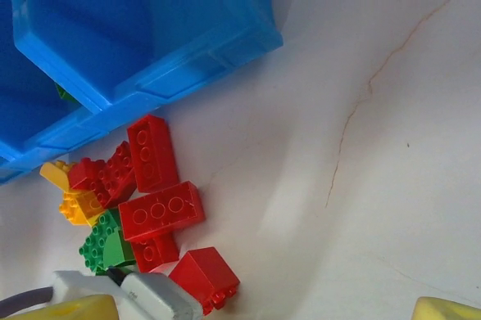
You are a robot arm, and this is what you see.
- If the gripper were lined up over the red lego at (x=150, y=139) but meant to reach the thin crack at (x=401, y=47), which way should it shift in the image, left or right?
= right
- With y growing downward, would a filter keeping objects whose y is smaller than the y of the thin crack keep the small green curved brick at (x=92, y=250)?
= no
- In an image editor, if I drag the gripper horizontally until it overlaps the thin crack, which direction, right or left, do I drag?
= right
- If this photo were flipped horizontally, would the red lego at (x=150, y=139) appear on the right or left side of the gripper?
= right
- If the gripper's shell got scuffed by the small green curved brick at (x=92, y=250), which side, right or left in the camera's view, would the scuff most likely be on?
= left
- Which of the thin crack or the small green curved brick at (x=92, y=250) could a straight wire from the camera reach using the shorter length?
= the thin crack
